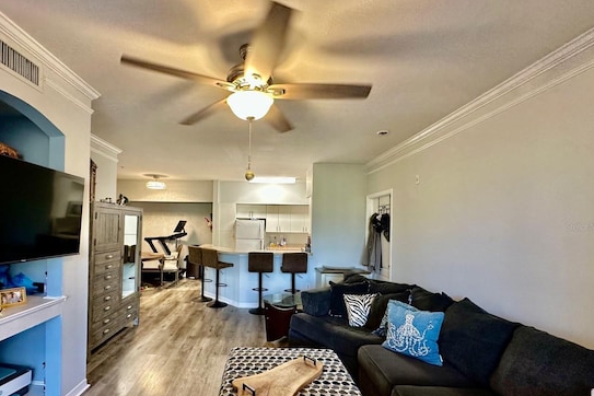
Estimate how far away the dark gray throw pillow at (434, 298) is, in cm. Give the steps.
Opposite edges: (409, 293), (453, 303)
Physical size ~ 40.4 cm
Size in pixels = sqrt((453 - 409)**2 + (303 - 293)**2) = 45 px
Focal length ~ 320 px
Depth = focal length * physical size / size in pixels = 320 * 40.4 / 45 = 287.3 cm
